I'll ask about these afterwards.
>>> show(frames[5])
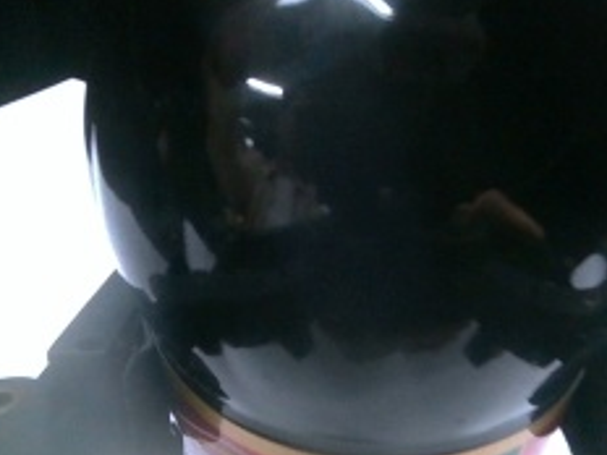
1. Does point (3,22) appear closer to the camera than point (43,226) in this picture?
no
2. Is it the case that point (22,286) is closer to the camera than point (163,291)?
no
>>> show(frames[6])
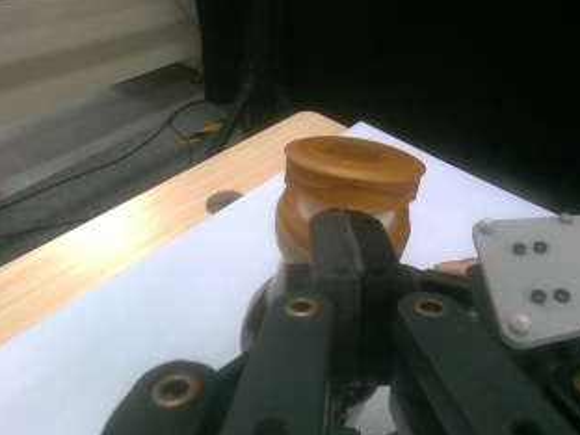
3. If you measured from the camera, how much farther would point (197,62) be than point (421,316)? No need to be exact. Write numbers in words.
two hundred one centimetres
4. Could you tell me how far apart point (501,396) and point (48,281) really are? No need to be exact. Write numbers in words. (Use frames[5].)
twenty-six centimetres
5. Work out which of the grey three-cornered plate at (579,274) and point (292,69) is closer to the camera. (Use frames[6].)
the grey three-cornered plate at (579,274)
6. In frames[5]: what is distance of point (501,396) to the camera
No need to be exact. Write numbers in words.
six centimetres
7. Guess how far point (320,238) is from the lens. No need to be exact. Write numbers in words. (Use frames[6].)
ten centimetres
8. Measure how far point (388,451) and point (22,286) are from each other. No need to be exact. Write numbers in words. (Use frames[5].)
twenty-six centimetres
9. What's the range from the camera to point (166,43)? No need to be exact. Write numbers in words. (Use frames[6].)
one hundred sixty-six centimetres
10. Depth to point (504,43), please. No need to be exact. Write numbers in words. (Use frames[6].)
seventy-four centimetres
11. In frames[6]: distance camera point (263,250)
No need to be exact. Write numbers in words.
forty-one centimetres
